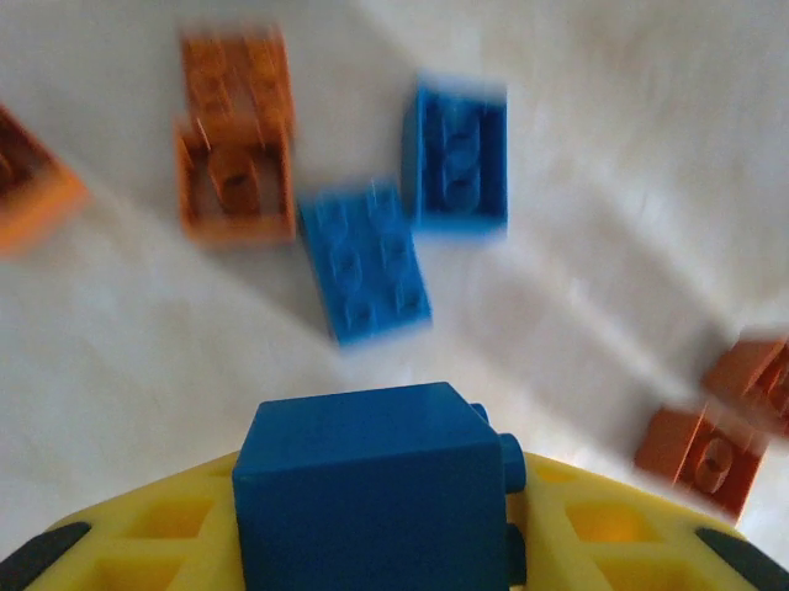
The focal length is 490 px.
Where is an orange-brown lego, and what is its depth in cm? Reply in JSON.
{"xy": [748, 374], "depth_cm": 18.1}
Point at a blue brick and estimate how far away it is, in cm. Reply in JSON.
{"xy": [371, 489], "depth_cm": 6.8}
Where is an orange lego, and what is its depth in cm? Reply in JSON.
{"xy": [705, 450], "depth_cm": 17.1}
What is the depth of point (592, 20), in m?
0.201
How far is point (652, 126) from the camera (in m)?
0.204
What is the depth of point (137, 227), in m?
0.155
